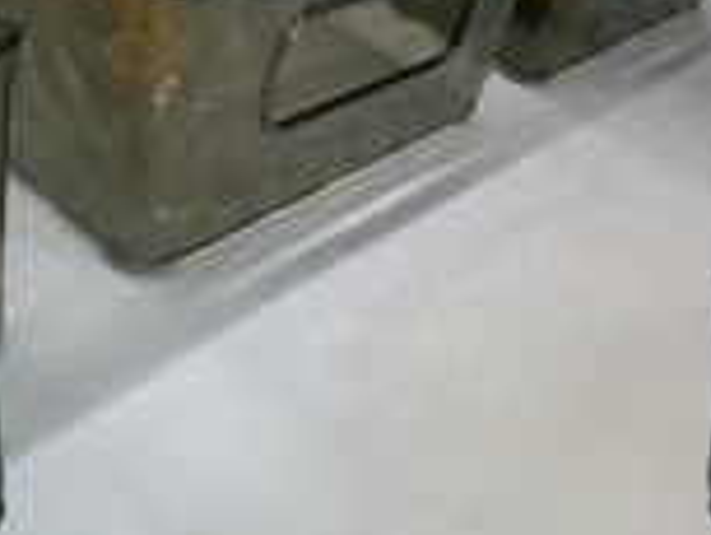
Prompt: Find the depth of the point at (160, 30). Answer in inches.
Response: Maybe 7.9in.

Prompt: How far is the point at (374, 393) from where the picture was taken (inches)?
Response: Approximately 9.1in.

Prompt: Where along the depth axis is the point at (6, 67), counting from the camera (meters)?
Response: 0.168m or so.

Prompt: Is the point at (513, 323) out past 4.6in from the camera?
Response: Yes

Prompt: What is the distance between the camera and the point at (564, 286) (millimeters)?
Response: 281mm.

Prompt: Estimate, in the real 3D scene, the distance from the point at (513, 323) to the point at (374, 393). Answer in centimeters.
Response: The distance is about 5.0cm.

